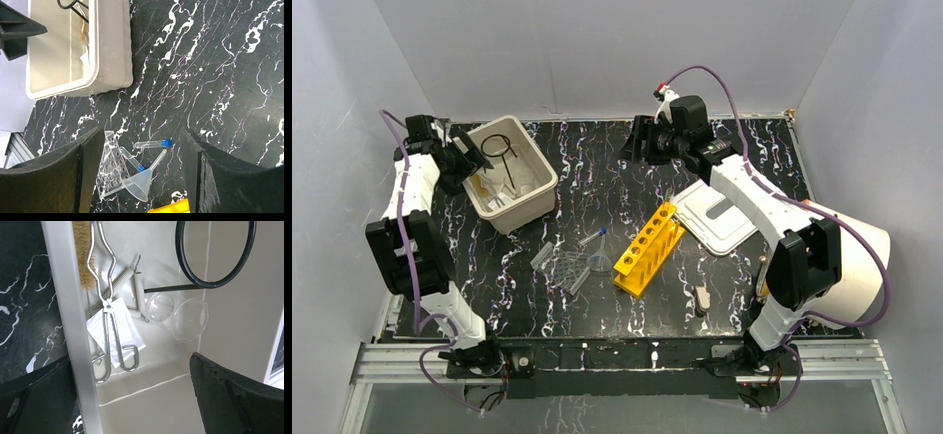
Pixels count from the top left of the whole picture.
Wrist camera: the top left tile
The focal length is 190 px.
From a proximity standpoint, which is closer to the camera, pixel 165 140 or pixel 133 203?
pixel 165 140

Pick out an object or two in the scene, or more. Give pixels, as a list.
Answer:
- clear funnel (142, 186)
- clear ridged tray (111, 171)

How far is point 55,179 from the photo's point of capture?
0.242 ft

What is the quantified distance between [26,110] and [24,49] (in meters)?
0.345

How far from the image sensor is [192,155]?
0.104 meters

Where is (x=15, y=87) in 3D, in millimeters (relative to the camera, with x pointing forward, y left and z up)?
(673, 431, 66)

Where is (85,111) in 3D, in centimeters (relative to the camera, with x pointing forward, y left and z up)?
(53.3, 15.4, -1.3)

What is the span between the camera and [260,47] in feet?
1.016

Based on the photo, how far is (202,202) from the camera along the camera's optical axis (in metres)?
0.086

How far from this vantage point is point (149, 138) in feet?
1.352

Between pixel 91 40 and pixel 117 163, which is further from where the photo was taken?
pixel 117 163

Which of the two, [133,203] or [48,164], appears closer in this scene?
[48,164]

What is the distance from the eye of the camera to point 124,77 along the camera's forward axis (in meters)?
0.408

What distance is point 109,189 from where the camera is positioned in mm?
456

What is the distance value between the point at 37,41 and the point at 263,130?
482mm

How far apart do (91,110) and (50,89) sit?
6.15 inches

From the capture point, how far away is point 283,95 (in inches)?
11.24

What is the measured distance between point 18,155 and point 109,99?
0.474m
